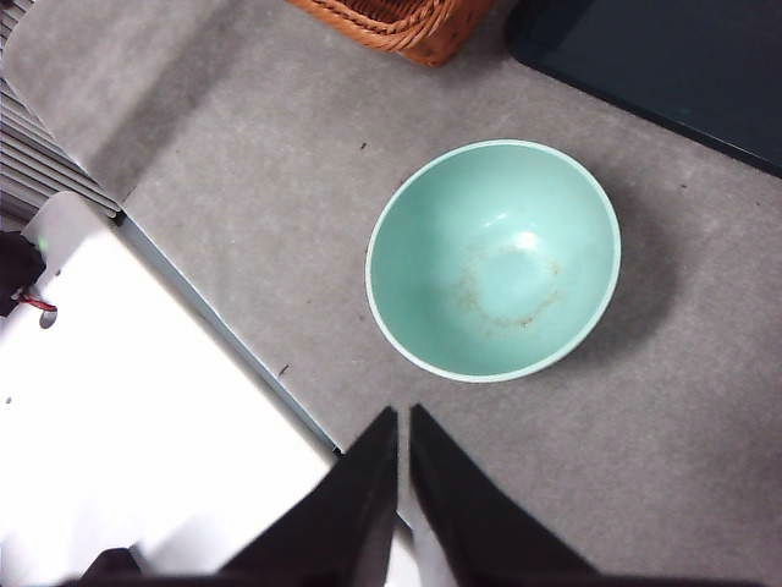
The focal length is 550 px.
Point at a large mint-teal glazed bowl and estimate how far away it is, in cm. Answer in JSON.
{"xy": [495, 250], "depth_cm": 31.2}
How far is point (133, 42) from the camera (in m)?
0.515
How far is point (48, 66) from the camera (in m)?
0.560
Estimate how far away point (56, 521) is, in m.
0.377
